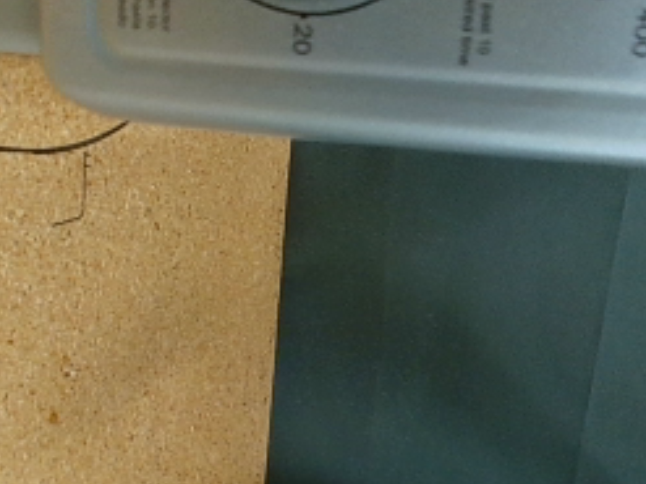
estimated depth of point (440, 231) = 47.2 centimeters.
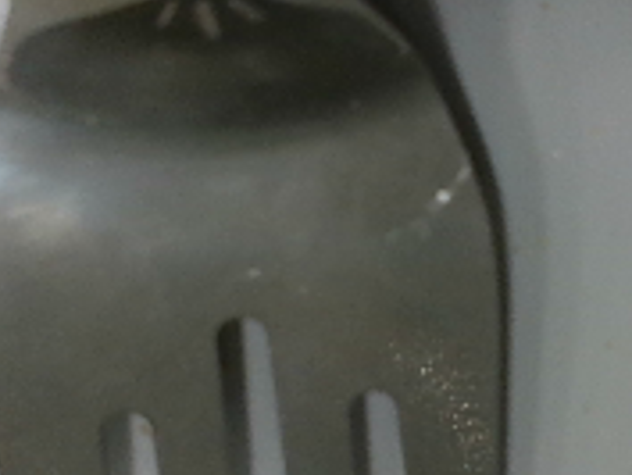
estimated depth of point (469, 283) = 8.6 centimeters.
